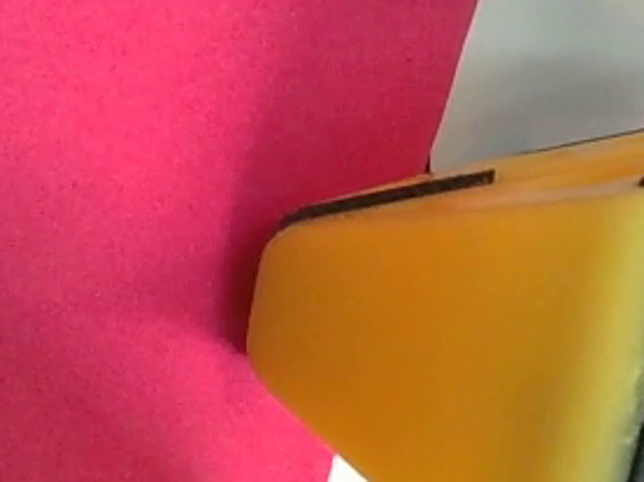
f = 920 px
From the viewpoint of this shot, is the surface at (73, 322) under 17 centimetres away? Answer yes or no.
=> yes
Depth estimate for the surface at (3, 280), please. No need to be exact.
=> About 7 centimetres.
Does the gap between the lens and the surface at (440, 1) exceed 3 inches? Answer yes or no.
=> yes
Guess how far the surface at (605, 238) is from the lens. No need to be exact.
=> The surface at (605, 238) sits about 7 centimetres away.
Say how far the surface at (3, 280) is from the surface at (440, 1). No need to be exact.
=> Roughly 6 centimetres in a straight line.
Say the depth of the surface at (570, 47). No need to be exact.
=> I'd say 13 centimetres.
